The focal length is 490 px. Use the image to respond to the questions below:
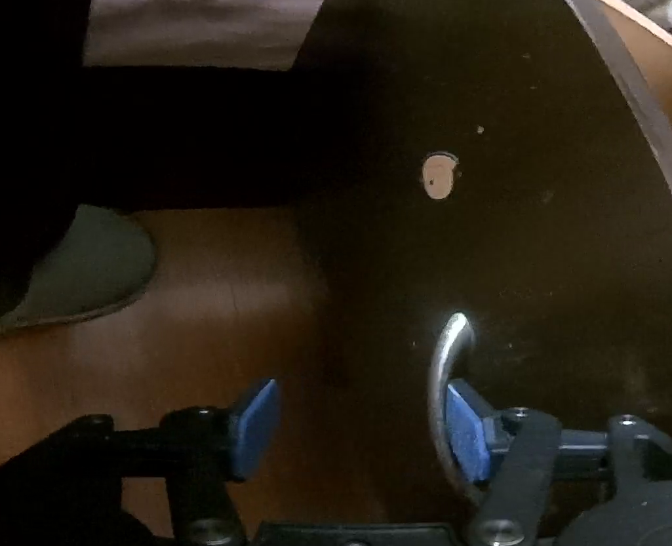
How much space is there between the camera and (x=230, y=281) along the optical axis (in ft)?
1.850

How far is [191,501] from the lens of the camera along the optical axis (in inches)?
2.57

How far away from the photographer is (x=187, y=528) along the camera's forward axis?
0.191 ft

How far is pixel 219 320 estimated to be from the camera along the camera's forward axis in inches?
21.40

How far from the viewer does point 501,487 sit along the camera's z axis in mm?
69

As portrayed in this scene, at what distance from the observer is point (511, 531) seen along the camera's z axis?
5.6 centimetres

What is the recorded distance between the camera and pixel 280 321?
574 millimetres

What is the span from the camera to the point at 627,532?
0.050 m
